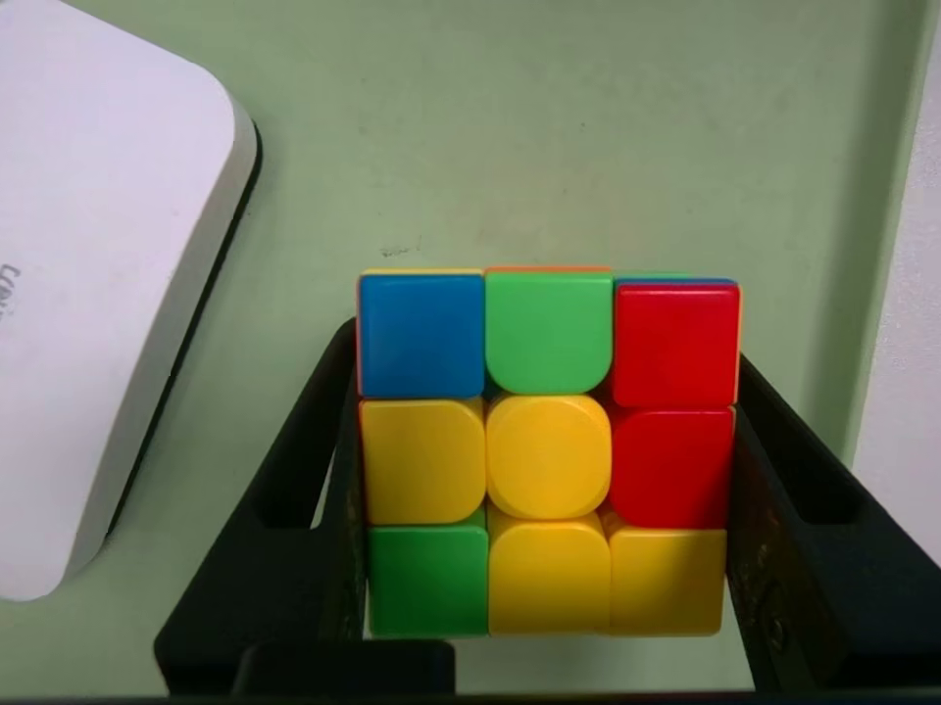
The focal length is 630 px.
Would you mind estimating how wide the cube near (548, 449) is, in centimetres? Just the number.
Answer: 2.0
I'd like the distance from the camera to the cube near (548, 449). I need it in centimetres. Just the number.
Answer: 10.0
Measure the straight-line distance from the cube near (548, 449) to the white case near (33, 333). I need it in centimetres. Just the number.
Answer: 11.1
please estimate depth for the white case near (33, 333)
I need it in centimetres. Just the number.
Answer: 13.1
